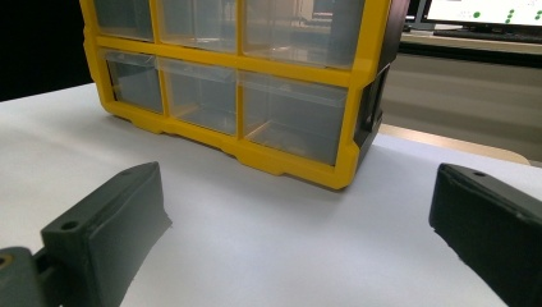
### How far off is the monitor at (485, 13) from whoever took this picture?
136.8 cm

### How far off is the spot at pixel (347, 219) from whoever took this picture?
25.2 cm

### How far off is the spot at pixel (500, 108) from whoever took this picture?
130.7 cm

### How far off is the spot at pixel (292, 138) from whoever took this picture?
29.9 cm

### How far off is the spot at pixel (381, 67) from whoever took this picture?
25.3 cm

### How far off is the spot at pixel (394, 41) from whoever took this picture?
28.2 cm

